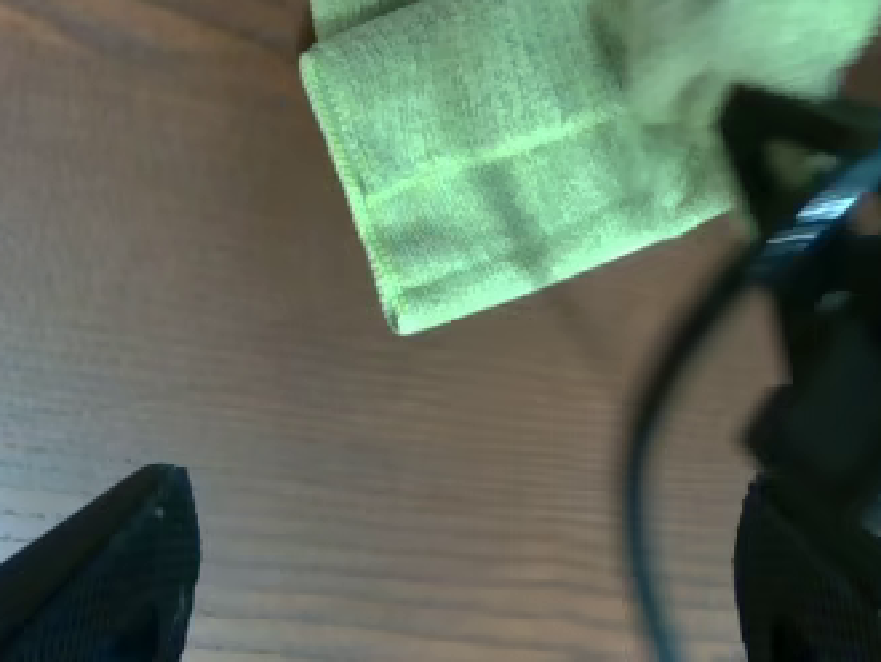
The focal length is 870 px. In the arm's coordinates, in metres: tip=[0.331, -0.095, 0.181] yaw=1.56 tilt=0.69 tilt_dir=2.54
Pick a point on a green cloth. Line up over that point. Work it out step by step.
Green cloth: pixel (543, 38)
Where the gripper would land: (199, 366)
Error right in the image ≈ 0.112 m
Error up in the image ≈ 0.113 m
Image right, in the arm's axes = (cos(yaw), sin(yaw)) = (cos(1.56), sin(1.56)) = (0.011, 1.000)
Image up, in the arm's axes = (-sin(yaw), cos(yaw)) = (-1.000, 0.011)
Move = error right × image right + error up × image up = 0.112 × (0.011, 1.000) + 0.113 × (-1.000, 0.011) = (-0.112, 0.113) m
New position = tip + move = (0.331, -0.095) + (-0.112, 0.113) = (0.219, 0.018) m
Length of the move = √((-0.112)² + 0.113²) = 0.159 m
Lined up before moving (within 0.02 m)? 0.159 ≥ 0.02, so no
